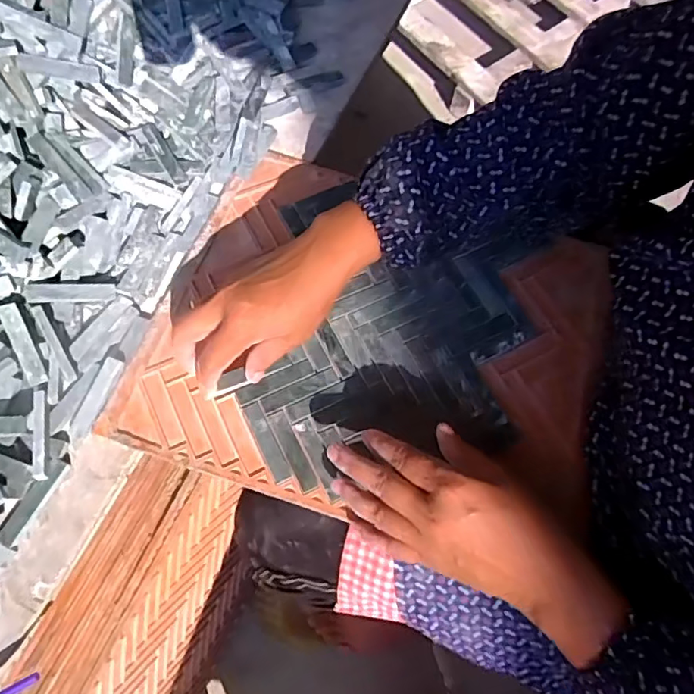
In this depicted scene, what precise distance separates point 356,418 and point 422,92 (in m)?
0.973

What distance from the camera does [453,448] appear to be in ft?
1.172

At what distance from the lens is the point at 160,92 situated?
0.495m

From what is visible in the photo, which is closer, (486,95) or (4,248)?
(4,248)

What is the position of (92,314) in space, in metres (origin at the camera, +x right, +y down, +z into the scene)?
(-0.208, -0.027, 0.447)

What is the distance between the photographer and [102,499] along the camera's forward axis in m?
0.393

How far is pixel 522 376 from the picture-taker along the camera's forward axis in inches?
17.42

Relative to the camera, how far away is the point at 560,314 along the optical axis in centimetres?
46.5

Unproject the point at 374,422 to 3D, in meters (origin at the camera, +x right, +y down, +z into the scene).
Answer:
(0.021, 0.058, 0.418)

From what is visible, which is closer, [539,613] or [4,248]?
[539,613]

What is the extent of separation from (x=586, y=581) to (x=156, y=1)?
607 mm

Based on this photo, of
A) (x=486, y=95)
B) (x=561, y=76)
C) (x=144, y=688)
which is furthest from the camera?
(x=486, y=95)

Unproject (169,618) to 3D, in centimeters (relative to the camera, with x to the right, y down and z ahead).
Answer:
(-19.4, 29.6, 59.7)

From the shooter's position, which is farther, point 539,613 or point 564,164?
point 564,164

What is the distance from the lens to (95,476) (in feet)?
1.304

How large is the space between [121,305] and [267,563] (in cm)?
25.5

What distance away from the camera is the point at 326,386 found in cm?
42.6

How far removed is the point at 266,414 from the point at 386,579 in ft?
0.551

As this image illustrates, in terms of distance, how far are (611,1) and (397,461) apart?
132.5 cm

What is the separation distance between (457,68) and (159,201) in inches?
33.43

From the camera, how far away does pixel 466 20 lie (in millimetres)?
1192

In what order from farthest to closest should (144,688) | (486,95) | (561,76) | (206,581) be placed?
1. (486,95)
2. (206,581)
3. (144,688)
4. (561,76)

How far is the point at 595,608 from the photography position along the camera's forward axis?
29.3 cm
